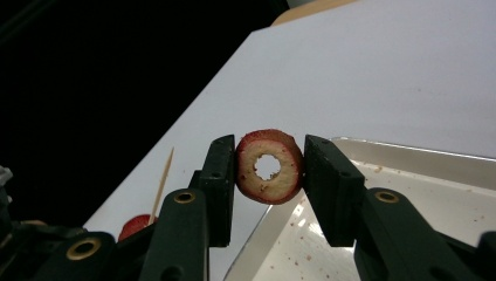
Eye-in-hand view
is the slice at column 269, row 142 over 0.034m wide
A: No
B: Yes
A
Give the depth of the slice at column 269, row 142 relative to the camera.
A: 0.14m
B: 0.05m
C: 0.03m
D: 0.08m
D
